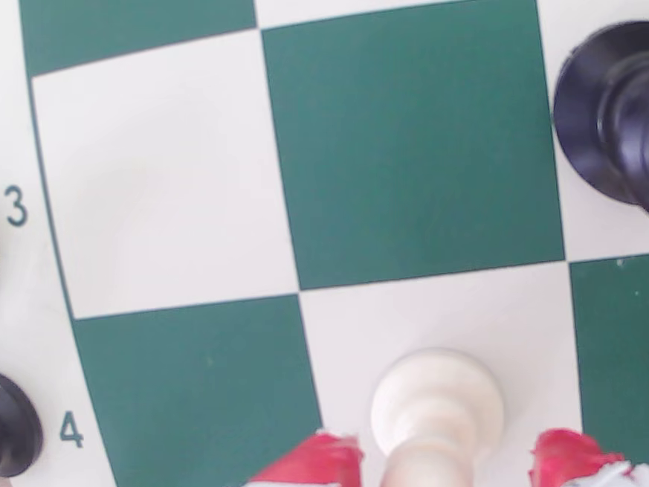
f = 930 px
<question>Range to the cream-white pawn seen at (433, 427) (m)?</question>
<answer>0.118</answer>
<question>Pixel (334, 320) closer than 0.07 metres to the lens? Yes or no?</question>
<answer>no</answer>
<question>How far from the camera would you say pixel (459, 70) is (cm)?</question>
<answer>12.1</answer>
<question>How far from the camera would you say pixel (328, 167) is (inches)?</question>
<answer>5.0</answer>
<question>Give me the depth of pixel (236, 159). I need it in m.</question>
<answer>0.128</answer>
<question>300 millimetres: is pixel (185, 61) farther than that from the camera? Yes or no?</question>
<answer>no</answer>
